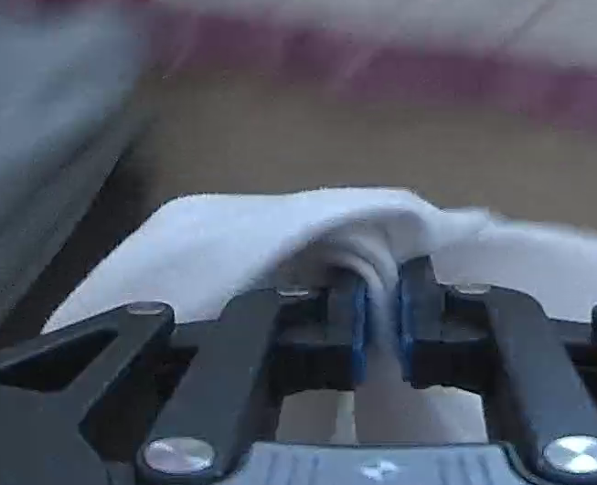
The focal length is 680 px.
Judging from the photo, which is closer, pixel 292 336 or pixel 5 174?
pixel 292 336

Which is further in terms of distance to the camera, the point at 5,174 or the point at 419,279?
the point at 5,174

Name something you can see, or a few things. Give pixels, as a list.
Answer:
- white garment [367, 229]

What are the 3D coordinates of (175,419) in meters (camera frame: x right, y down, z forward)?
(-0.014, 0.020, 0.073)

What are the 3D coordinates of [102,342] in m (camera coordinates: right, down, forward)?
(-0.028, 0.015, 0.093)

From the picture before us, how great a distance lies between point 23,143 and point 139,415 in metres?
0.206

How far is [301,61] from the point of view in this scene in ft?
1.448

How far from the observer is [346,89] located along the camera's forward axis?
1.498 ft

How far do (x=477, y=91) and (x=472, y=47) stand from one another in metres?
0.035

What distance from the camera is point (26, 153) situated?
0.852 feet

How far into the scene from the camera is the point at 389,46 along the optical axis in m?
0.422

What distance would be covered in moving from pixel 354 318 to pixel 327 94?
370 millimetres

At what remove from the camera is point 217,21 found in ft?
1.410

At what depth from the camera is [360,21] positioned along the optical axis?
0.416m

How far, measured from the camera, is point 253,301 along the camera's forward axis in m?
0.106

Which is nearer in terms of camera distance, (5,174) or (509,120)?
(5,174)

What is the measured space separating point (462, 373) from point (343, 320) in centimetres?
2.0

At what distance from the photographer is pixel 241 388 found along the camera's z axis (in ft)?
0.259
